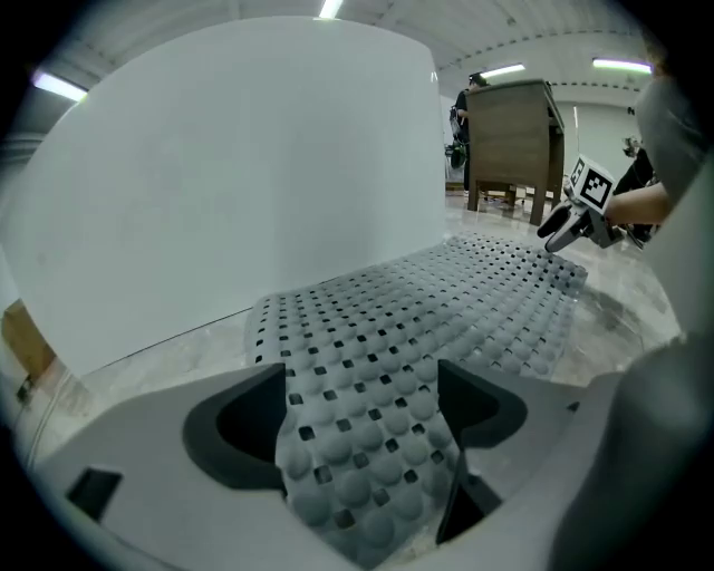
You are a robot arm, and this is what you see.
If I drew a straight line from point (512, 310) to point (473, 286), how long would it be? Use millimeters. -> Straight-line distance, point (512, 310) to point (473, 286): 79 millimetres.
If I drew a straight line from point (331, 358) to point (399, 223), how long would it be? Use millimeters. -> Straight-line distance, point (331, 358) to point (399, 223): 321 millimetres.
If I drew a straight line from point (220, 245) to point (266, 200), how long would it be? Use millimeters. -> Straight-line distance, point (220, 245) to point (266, 200): 108 millimetres.
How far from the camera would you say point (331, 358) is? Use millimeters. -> In camera coordinates, point (331, 358) has a depth of 168 millimetres.
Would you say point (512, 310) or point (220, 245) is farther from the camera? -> Of the pair point (512, 310) and point (220, 245), the one farther out is point (220, 245).
